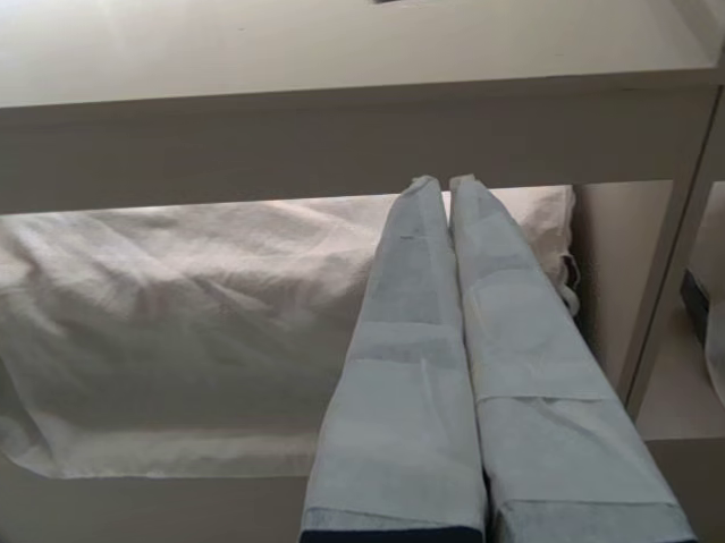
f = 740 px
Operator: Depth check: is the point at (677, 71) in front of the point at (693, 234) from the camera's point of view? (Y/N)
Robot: Y
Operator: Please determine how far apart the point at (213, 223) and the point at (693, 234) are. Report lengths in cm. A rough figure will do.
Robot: 53cm
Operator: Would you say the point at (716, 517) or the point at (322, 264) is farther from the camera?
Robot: The point at (716, 517)
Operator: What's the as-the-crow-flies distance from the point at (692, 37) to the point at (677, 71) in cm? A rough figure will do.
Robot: 5cm
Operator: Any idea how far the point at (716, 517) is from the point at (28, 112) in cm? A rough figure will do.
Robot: 97cm
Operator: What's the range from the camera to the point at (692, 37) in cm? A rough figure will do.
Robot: 52cm
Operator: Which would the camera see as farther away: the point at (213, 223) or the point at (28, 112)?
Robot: The point at (213, 223)
